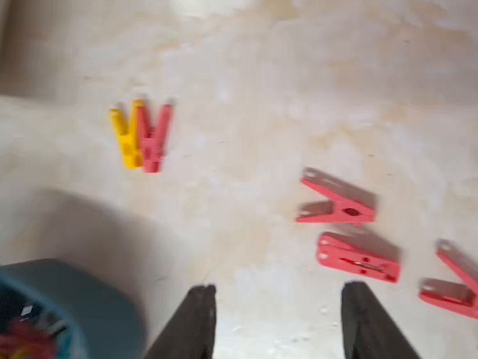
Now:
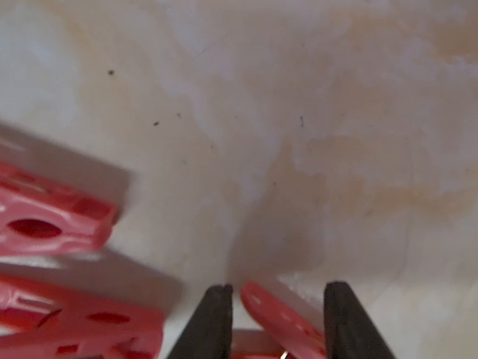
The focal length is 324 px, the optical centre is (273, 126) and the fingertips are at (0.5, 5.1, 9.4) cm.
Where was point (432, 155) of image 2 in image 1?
out of view
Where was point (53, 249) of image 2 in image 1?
[357, 220]
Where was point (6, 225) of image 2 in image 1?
[341, 210]
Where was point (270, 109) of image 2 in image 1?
[440, 166]
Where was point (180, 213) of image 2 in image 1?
[401, 214]
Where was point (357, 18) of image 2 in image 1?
out of view
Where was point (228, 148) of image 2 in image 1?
[421, 184]
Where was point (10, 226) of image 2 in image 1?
[343, 210]
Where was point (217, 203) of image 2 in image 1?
[418, 210]
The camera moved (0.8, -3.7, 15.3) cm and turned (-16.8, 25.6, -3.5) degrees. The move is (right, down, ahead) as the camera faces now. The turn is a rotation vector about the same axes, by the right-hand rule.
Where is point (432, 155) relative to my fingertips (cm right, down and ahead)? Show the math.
Same point in image 1: out of view, so can't triangulate
Estimated depth ≈ 11.3 cm
Right of the camera = (x - centre x) × depth / focal length = (432 - 273) × 11.3 / 324 = 5.5 cm
Down from the camera = (y - centre y) × depth / focal length = (155 - 126) × 11.3 / 324 = 1.0 cm
Offset = (right, down, depth) - fingertips = (5.5, 1.0, 11.3) - (0.5, 5.1, 9.4) = (5.0, -4.1, 1.9) cm
Between the fingers? no
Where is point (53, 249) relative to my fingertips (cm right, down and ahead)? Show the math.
Same point in image 1: (357, 220)
Lens distortion: small
With the camera's turn undone = (357, 220) rotated by (16.8, -25.6, 3.5) degrees = (206, 121)
Parallax in x = 206 - 53 = 153 px
Pixels from centre = 206 - 273 = -67 px
Depth = (focal length × move right - pixels from centre × move ahead) / parallax = (324 × 0.8 - (-67) × 15.3) / 153 = (259.2 - (-1025.1)) / 153 = 1284.3 / 153 = 8.4 cm
Right of the camera ≈ -5.7 cm
Down from the camera ≈ 3.0 cm
Offset = (right, down, depth) - fingertips = (-5.7, 3.0, 8.4) - (0.5, 5.1, 9.4) = (-6.2, -2.1, -1.0) cm
Between the fingers? no
